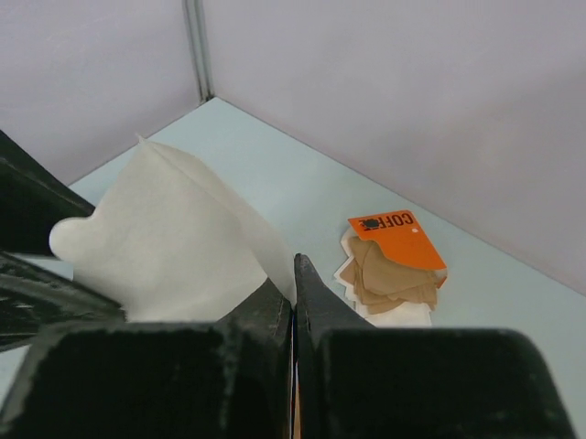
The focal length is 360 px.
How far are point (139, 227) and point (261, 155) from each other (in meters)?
0.68

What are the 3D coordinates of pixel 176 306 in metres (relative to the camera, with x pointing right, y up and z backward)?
(-0.047, -0.033, -0.139)

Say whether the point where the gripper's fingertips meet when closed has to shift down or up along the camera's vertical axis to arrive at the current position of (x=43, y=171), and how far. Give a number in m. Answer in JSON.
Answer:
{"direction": "up", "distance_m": 0.036}

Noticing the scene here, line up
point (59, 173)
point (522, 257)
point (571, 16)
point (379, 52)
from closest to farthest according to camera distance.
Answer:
point (571, 16) < point (379, 52) < point (522, 257) < point (59, 173)

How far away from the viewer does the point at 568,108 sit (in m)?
0.47

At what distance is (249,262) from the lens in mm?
135

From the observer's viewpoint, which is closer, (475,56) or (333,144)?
(475,56)

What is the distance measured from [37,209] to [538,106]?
23.07 inches

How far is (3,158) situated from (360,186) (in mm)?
673

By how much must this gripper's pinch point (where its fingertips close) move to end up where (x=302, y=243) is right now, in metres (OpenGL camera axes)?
(0.011, -0.023, -0.502)

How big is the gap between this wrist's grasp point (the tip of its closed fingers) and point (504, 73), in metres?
0.50

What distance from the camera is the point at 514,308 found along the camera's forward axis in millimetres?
593

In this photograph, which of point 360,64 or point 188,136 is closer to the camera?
point 360,64

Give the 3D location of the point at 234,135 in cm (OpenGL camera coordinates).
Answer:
(-14.4, 19.9, -82.8)

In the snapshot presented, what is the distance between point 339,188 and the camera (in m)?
0.74

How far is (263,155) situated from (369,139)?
0.23 metres

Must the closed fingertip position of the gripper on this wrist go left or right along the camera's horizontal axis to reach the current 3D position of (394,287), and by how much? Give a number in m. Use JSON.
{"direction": "right", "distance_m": 0.157}

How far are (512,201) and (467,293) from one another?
17.3 centimetres

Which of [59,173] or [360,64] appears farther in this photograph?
[59,173]

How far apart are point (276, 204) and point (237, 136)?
0.735ft

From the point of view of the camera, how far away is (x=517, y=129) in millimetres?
528

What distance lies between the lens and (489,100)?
0.53 meters

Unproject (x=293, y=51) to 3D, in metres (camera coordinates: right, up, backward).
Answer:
(-0.007, 0.331, -0.692)

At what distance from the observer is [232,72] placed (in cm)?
83.5

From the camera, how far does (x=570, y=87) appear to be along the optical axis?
0.46 metres

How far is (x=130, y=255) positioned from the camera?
13.3 cm

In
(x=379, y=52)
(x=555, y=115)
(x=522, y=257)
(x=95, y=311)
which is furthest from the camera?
(x=522, y=257)
